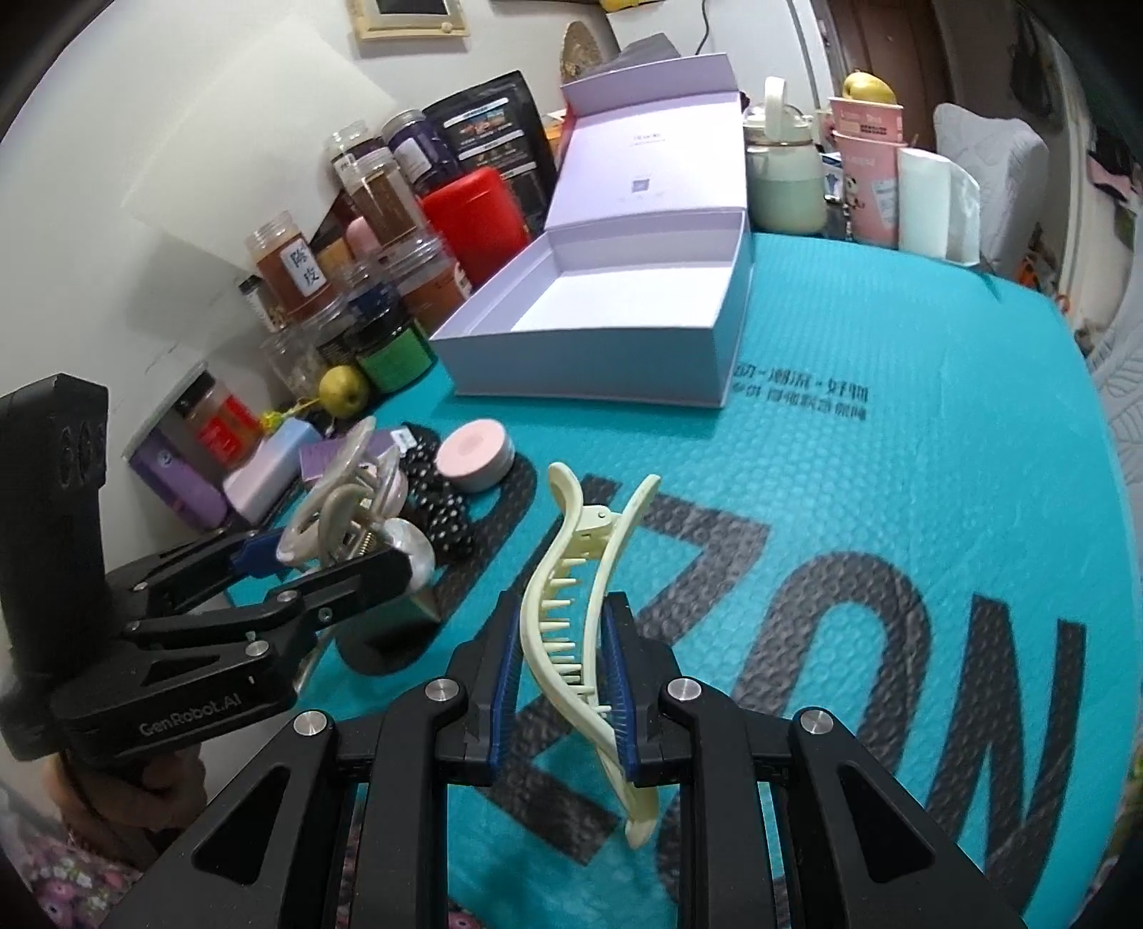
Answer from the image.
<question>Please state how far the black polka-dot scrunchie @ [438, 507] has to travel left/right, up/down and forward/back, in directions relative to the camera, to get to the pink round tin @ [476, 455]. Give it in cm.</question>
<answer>1.9 to the right, 3.2 up, 1.8 forward</answer>
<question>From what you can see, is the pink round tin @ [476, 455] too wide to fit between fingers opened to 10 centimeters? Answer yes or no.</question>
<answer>No.</answer>
